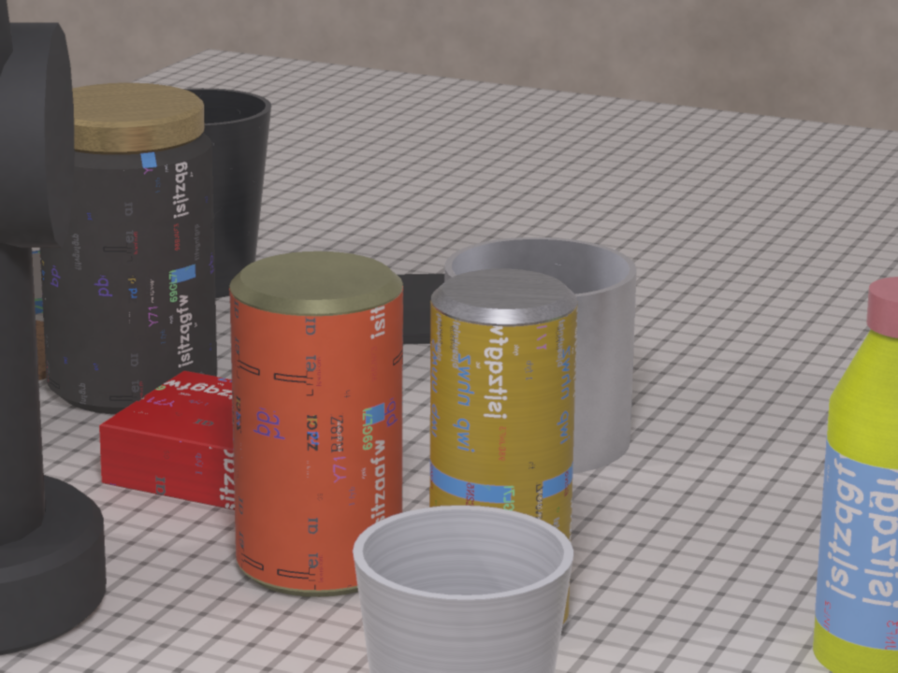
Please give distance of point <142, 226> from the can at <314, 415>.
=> Around 8.1 inches
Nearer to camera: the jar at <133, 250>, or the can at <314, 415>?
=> The can
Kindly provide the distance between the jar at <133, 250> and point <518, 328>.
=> Around 11.2 inches
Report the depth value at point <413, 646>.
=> Around 30.3 inches
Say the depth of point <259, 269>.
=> Around 37.3 inches
